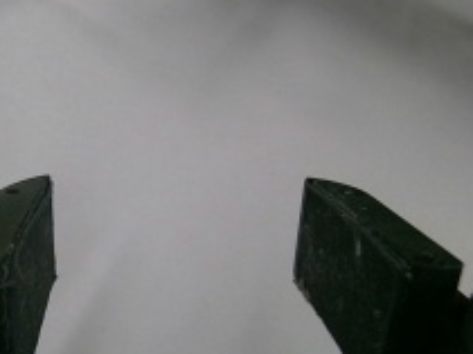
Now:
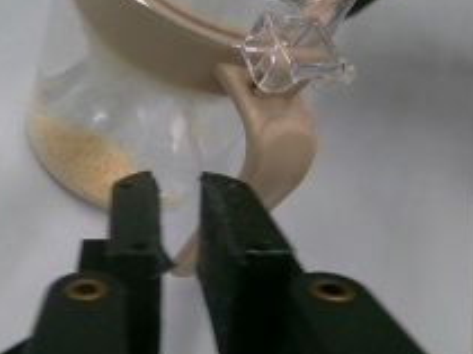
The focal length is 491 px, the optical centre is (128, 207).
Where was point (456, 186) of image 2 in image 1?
out of view
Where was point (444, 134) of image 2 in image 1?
out of view
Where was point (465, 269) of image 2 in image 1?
out of view
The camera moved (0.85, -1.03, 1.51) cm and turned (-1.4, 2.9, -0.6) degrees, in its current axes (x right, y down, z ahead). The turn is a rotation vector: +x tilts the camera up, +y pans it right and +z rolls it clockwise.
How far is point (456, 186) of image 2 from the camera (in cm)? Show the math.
Same point in image 1: out of view, so can't triangulate
Depth ≈ 26.4 cm
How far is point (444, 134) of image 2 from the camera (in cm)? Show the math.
Same point in image 1: out of view, so can't triangulate
Depth ≈ 28.1 cm
